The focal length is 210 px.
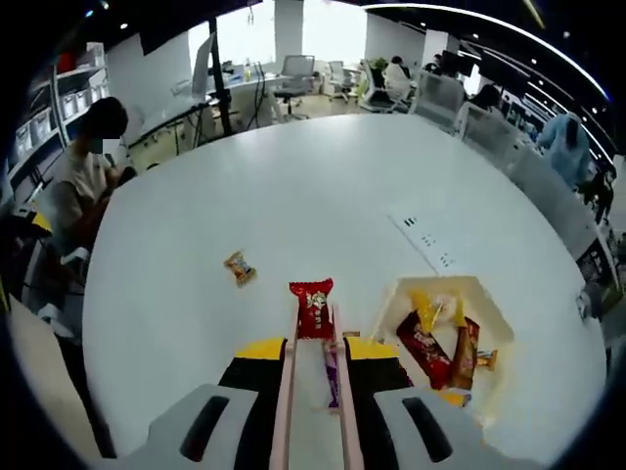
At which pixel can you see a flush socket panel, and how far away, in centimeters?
[425, 238], 28.4 centimeters

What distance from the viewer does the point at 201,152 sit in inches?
17.92

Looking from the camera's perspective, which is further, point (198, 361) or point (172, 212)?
point (172, 212)

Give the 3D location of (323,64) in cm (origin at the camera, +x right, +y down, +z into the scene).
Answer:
(13.5, -371.9, 314.1)

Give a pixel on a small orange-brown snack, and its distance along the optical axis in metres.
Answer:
(239, 267), 0.238 metres

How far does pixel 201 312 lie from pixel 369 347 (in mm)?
203

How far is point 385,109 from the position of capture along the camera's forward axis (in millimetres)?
1808

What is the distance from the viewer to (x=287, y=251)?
10.44 inches

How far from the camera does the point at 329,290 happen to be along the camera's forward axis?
0.475 feet

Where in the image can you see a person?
[83, 186]

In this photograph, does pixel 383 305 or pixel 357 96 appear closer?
pixel 383 305

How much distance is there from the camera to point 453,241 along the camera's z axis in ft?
0.927

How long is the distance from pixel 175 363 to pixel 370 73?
7.889ft

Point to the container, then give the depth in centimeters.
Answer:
[486,300], 18.8 centimeters

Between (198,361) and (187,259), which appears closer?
(198,361)

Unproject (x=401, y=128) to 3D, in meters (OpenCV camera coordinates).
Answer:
(0.287, -0.383, 0.583)

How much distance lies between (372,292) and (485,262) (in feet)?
0.711

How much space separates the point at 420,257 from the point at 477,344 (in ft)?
0.478

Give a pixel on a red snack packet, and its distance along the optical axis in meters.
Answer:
(313,305), 0.139 meters

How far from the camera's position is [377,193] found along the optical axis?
1.130 ft

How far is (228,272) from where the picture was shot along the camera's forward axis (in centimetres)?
24.2

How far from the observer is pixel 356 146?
0.459 metres
